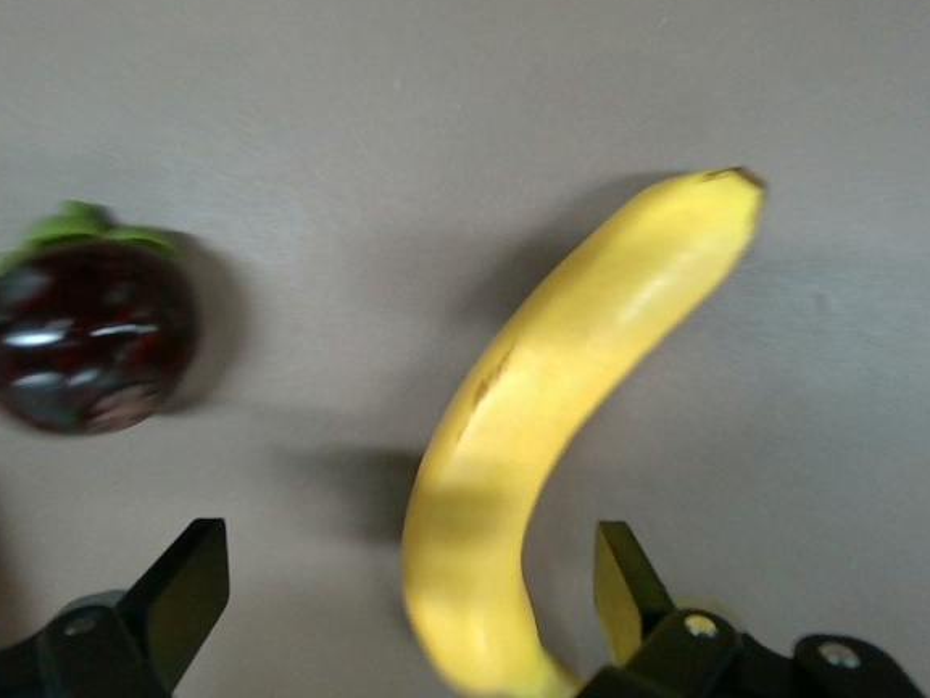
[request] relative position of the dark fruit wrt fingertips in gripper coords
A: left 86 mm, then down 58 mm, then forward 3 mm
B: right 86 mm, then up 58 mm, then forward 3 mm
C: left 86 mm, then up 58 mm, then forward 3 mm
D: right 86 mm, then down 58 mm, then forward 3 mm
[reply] C: left 86 mm, then up 58 mm, then forward 3 mm
